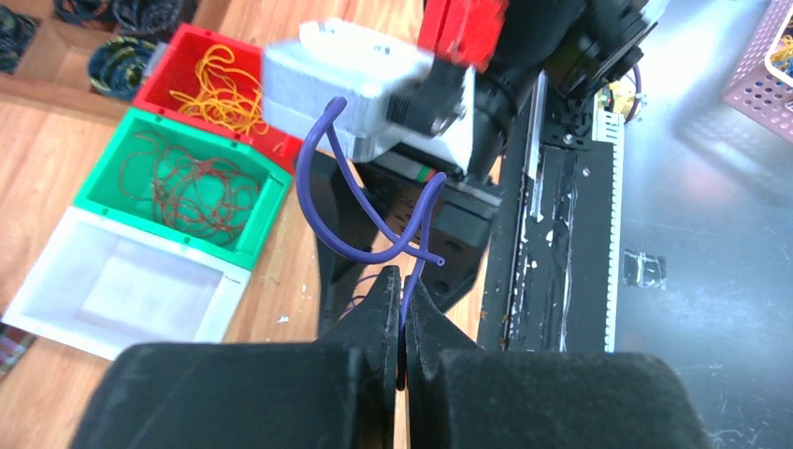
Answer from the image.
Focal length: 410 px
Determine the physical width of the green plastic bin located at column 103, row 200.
12.0 centimeters
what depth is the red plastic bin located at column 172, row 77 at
46.7 centimeters
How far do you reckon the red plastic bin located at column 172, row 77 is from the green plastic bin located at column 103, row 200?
16.1 centimeters
